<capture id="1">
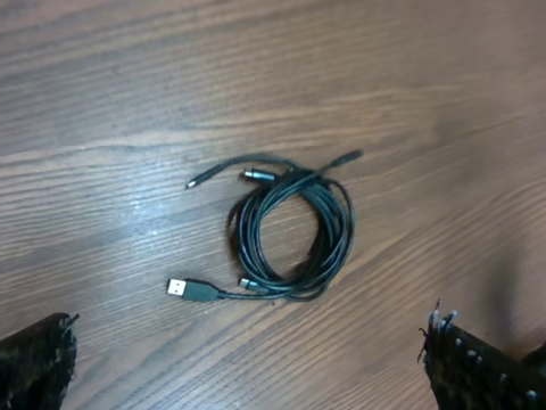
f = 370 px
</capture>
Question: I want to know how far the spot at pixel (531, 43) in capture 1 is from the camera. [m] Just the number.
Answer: 0.58

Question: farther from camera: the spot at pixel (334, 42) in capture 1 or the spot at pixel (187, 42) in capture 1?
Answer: spot at pixel (334, 42) in capture 1

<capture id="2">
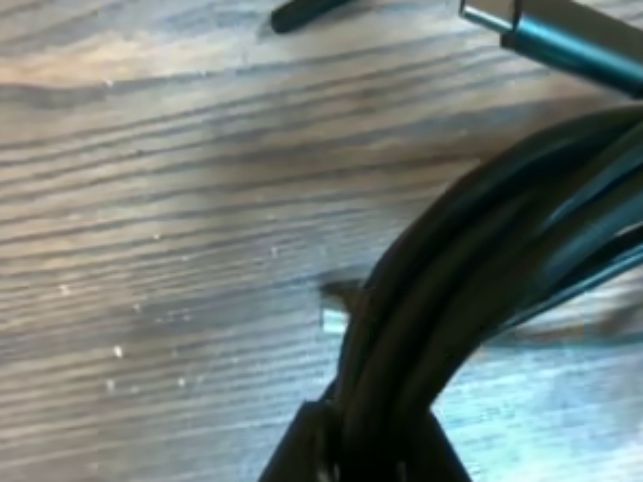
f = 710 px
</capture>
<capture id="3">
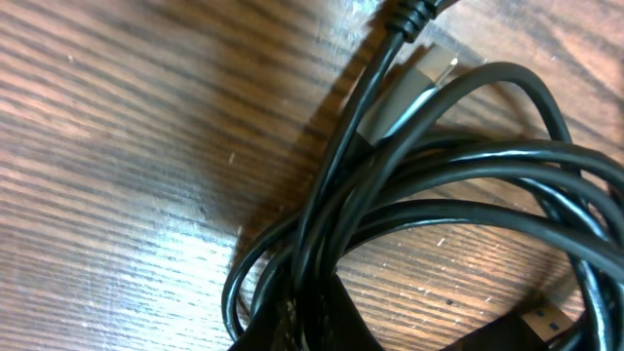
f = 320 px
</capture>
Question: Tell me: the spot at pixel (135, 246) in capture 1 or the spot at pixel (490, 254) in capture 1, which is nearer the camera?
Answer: spot at pixel (135, 246) in capture 1

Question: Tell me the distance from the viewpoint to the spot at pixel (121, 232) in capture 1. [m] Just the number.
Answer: 0.29

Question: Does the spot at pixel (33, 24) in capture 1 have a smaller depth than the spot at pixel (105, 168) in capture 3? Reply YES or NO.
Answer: NO

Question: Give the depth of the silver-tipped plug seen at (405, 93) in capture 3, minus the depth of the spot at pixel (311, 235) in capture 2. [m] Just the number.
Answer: -0.11

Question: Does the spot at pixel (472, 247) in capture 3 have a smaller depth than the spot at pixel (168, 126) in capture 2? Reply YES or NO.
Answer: YES

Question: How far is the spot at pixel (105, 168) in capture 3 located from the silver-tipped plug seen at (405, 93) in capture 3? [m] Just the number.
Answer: 0.08

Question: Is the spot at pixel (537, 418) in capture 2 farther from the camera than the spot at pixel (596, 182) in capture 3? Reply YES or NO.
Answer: YES

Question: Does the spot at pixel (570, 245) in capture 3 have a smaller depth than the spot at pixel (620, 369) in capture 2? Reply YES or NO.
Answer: YES

